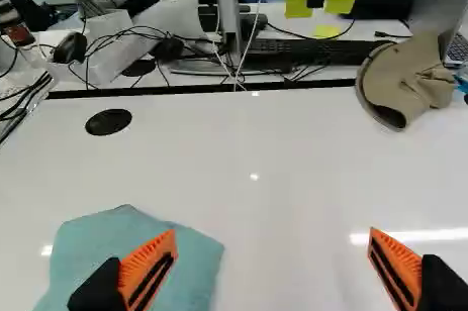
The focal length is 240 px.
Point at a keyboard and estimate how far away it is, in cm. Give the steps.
Location: (265, 52)
Edges: (248, 52), (368, 54)
Size in the image = √((368 − 248)² + (54 − 52)²) = 120 px
Physical size ≈ 30.9 cm
Depth = focal length × physical size ÷ size in the image = 240 × 30.9 ÷ 120 = 61.8 cm
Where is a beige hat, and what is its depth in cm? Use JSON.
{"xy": [404, 81], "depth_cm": 53.5}
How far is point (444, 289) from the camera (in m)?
0.113
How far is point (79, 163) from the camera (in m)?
0.417
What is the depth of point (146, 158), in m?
0.430
